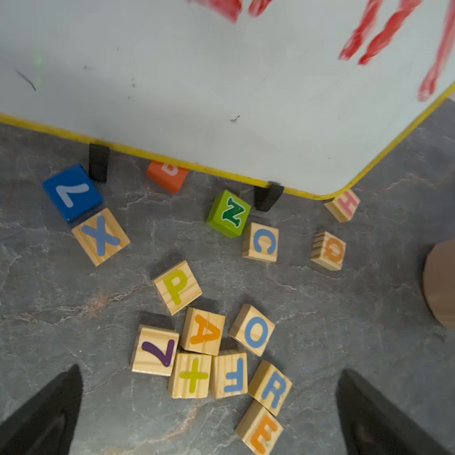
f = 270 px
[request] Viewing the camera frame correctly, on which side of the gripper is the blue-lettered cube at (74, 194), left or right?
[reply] left
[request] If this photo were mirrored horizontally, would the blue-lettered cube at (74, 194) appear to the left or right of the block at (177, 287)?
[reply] right
